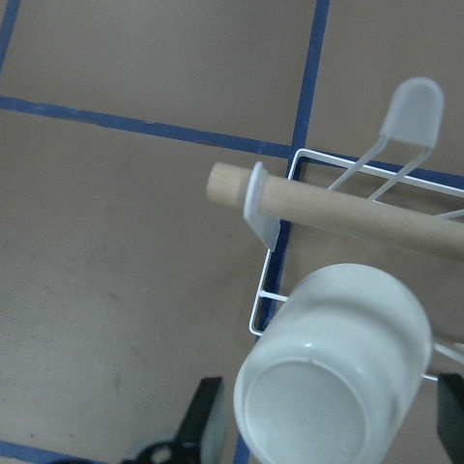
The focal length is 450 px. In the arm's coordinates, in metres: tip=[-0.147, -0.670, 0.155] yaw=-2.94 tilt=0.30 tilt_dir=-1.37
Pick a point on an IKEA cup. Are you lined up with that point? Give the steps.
IKEA cup: pixel (341, 339)
Spot straight below the gripper: (328, 393)
Error right in the image: about 0.006 m
Error up in the image: about 0.019 m
Image right, in the arm's axes = (cos(yaw), sin(yaw)) = (cos(-2.94), sin(-2.94)) = (-0.980, -0.200)
Image up, in the arm's axes = (-sin(yaw), cos(yaw)) = (0.200, -0.980)
Move = error right * image right + error up * image up = 0.006 * (-0.980, -0.200) + 0.019 * (0.200, -0.980) = (-0.002, -0.020) m
New position = tip + move = (-0.147, -0.670) + (-0.002, -0.020) = (-0.149, -0.690) m
Distance to move = sqrt((-0.002)^2 + (-0.020)^2) = 0.02010 m
Lined up (within 0.02 m)? 0.02010 >= 0.02, so no
